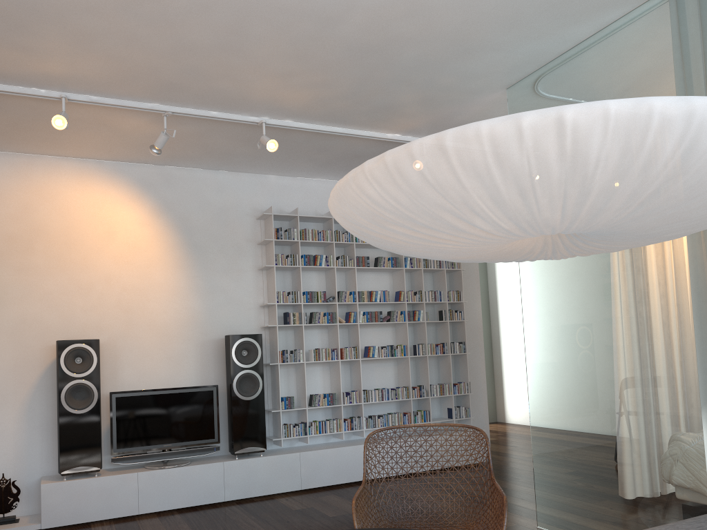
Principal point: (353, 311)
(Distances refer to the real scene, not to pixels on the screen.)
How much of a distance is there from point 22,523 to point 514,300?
6.69 metres

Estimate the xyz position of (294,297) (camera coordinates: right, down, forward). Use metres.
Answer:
(-0.52, -0.12, 5.35)

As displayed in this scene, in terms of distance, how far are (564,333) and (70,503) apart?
354cm

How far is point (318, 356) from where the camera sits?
17.7 ft

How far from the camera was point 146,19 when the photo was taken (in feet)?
9.71

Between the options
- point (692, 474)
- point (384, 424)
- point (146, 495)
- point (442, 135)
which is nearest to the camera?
point (442, 135)

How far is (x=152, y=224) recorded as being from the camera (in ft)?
16.6

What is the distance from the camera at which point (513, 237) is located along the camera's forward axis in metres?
1.84

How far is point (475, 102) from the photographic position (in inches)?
164

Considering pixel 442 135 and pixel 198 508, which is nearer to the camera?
pixel 442 135

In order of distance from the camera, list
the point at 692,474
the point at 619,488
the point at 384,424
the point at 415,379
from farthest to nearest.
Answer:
the point at 415,379 > the point at 384,424 > the point at 619,488 > the point at 692,474

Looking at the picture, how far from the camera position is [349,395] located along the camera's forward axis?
18.0ft

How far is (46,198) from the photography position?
4746 millimetres

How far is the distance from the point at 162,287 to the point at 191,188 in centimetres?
90

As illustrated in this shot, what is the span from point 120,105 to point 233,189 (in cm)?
163

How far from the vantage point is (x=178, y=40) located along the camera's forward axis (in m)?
3.16

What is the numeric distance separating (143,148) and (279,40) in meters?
1.94

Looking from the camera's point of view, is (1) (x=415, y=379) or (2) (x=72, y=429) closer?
(2) (x=72, y=429)

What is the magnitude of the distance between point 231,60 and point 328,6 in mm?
739

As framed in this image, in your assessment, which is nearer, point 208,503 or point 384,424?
point 208,503

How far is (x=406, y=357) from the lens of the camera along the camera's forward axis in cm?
576

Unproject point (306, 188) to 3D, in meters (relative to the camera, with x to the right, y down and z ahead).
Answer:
(-0.44, -1.14, 5.71)

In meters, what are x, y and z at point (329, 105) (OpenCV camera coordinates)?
(-0.16, -1.37, 4.09)
